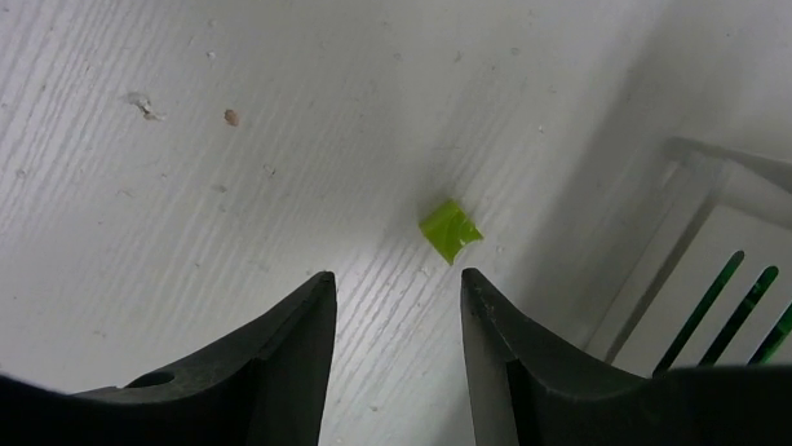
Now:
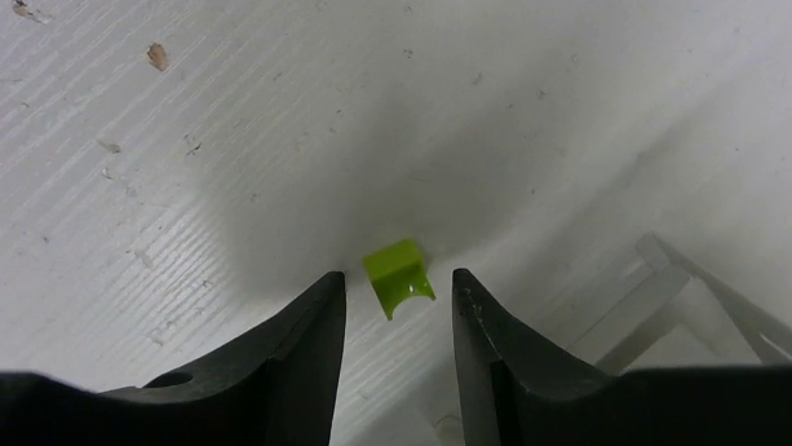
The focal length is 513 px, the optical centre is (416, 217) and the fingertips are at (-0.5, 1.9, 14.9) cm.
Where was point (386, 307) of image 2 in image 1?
[447, 256]
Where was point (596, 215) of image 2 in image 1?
[610, 133]
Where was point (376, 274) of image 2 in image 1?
[429, 231]
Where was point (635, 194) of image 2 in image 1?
[640, 105]
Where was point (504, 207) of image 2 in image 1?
[520, 150]
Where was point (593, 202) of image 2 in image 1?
[603, 123]
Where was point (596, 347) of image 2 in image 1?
[655, 257]
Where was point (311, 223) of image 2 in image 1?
[369, 206]
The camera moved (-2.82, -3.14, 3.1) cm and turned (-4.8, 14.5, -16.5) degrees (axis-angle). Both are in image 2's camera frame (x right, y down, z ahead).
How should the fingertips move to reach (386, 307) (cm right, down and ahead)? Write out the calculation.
Same point in image 1: (447, 256)
Lens distortion: small
Corrected for the turn = (447, 256) rotated by (4.8, -14.5, 16.5) degrees = (311, 202)
Shift in y = 202 - 307 = -105 px
Pixels from centre = 202 - 217 = -15 px
Depth = (focal length × move down - pixels from centre × move ahead) / shift = (513 × (-3.14) - (-15) × 3.1) / (-105) = (-1610.82 - (-46.5)) / (-105) = -1564.32 / (-105) = 14.9 cm
Right of the camera = (x - centre x) × depth / focal length = (386 - 416) × 14.9 / 513 = -0.9 cm
Down from the camera = (y - centre y) × depth / focal length = (307 - 217) × 14.9 / 513 = 2.6 cm
Offset = (right, down, depth) - fingertips = (-0.9, 2.6, 14.9) - (-0.5, 1.9, 14.9) = (-0.4, 0.7, 0.0) cm
Between the fingers? yes
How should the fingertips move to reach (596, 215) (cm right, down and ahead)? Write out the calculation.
Same point in image 1: (610, 133)
Lens distortion: small
Corrected for the turn = (610, 133) rotated by (4.8, -14.5, 16.5) degrees = (496, 133)
Shift in x = 496 - 596 = -100 px
Pixels from centre = 496 - 416 = 80 px
Depth = (focal length × move right - pixels from centre × move ahead) / shift = (513 × (-2.82) - 80 × 3.1) / (-100) = (-1446.66 - 248) / (-100) = -1694.66 / (-100) = 16.9 cm
Right of the camera = (x - centre x) × depth / focal length = (596 - 416) × 16.9 / 513 = 5.9 cm
Down from the camera = (y - centre y) × depth / focal length = (215 - 217) × 16.9 / 513 = -0.1 cm
Offset = (right, down, depth) - fingertips = (5.9, -0.1, 16.9) - (-0.5, 1.9, 14.9) = (6.4, -2.0, 2.0) cm
Between the fingers? no
